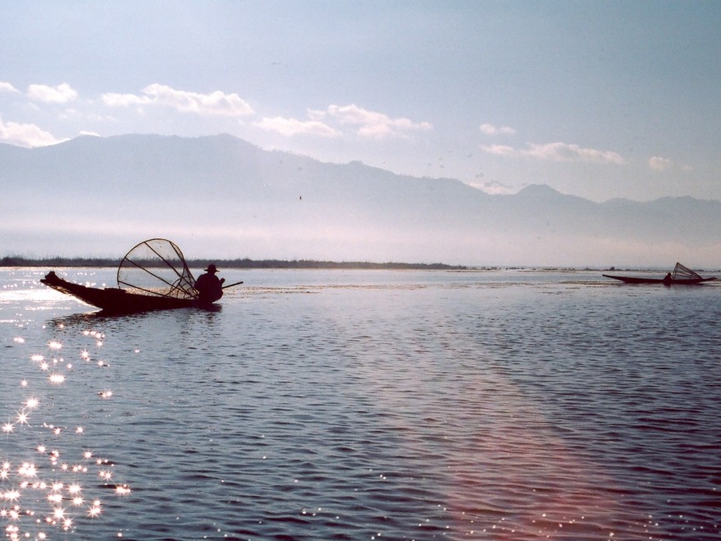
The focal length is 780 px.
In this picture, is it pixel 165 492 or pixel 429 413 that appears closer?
pixel 165 492

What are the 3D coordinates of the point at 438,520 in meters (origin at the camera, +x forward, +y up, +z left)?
(9.93, -3.17, -0.99)

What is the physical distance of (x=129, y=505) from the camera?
10427mm

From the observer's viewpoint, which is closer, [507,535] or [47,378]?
[507,535]

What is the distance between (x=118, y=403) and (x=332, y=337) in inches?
748

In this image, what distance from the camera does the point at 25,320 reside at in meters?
45.7

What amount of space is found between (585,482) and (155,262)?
5810cm

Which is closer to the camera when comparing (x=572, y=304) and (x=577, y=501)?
(x=577, y=501)

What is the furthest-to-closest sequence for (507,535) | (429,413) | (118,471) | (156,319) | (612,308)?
1. (612,308)
2. (156,319)
3. (429,413)
4. (118,471)
5. (507,535)

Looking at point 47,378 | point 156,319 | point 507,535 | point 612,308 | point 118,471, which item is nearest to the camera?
point 507,535

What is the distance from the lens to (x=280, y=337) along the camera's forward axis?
3633 centimetres

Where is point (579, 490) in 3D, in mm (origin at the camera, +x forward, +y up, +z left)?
(11314, -3184, -3165)

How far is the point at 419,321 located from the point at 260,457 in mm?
34721

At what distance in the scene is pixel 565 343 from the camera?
1337 inches

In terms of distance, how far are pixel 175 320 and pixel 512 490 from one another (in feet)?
128

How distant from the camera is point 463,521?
9899 mm

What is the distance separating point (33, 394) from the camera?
19.7 metres

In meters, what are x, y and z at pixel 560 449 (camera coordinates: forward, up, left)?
(13.92, -3.18, -3.56)

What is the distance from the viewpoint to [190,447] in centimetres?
1383

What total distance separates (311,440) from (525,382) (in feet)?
31.6

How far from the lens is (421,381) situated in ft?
73.0

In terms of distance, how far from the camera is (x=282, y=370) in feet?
81.0

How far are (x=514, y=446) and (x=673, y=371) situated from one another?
1271 cm
